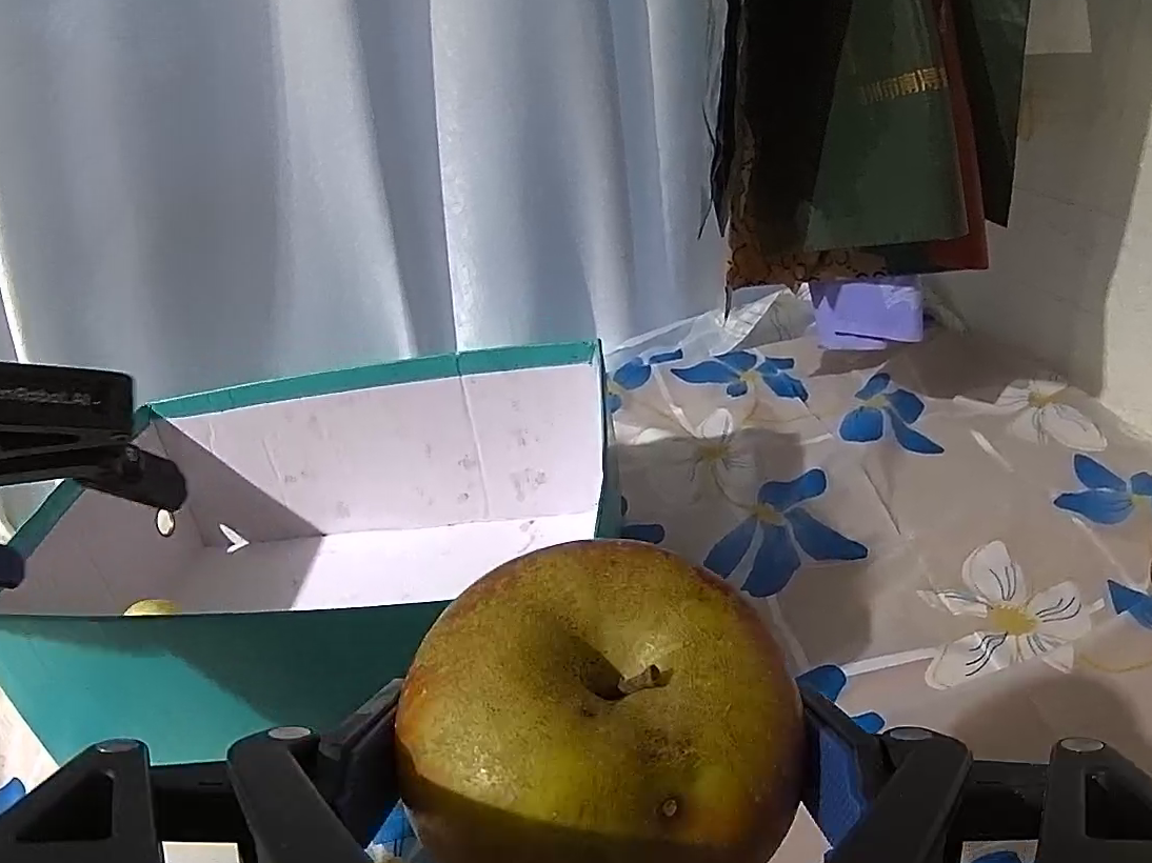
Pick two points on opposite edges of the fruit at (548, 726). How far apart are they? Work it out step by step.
Real size ≈ 5.8 cm
Edges: (395, 726), (802, 726)
Apparent size = 802 - 395 = 407 px
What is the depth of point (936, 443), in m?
0.488
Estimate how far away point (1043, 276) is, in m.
0.520
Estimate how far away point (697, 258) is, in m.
0.639
